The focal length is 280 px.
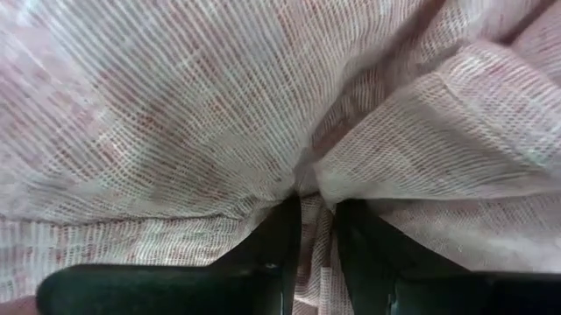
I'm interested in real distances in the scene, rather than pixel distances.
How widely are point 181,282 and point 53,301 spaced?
18mm

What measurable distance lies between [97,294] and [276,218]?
52 mm

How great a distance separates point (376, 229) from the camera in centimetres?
7.6

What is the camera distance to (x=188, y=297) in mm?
36

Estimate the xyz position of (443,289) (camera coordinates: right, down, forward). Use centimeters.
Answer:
(2.4, 1.9, 4.1)

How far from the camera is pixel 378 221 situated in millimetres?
81

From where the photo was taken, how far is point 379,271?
6.4cm

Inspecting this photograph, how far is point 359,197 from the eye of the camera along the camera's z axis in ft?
0.310

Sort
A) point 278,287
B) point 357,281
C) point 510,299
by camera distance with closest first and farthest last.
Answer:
point 510,299 → point 278,287 → point 357,281

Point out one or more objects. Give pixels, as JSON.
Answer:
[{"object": "shirt", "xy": [318, 189]}]

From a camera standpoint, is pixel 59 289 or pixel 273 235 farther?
pixel 273 235

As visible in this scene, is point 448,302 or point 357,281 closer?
point 448,302

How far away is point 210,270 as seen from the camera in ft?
0.115

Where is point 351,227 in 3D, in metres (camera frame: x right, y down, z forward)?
(0.020, 0.020, 0.082)

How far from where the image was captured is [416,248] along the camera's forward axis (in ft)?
0.214

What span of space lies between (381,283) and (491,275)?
0.031 meters

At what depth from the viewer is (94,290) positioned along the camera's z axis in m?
0.036

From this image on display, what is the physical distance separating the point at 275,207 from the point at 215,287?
6.2cm
